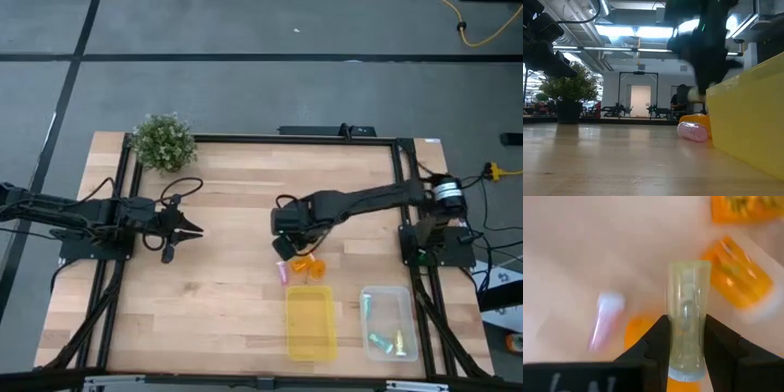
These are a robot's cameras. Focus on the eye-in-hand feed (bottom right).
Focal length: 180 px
How far does the camera sit from pixel x=548, y=233?
Answer:
0.189 m
How far does the camera sit from pixel x=572, y=298?
Answer:
0.202 m
How far does the camera sit from pixel x=713, y=314?
Answer:
0.181 m
How far does the camera sit from pixel x=616, y=293?
Answer:
0.193 m
How far does the camera sit from pixel x=763, y=324?
Answer:
0.174 m
How far does the camera sit from pixel x=630, y=210?
Answer:
0.172 m
depth from camera for pixel x=783, y=333
Answer:
0.173 m
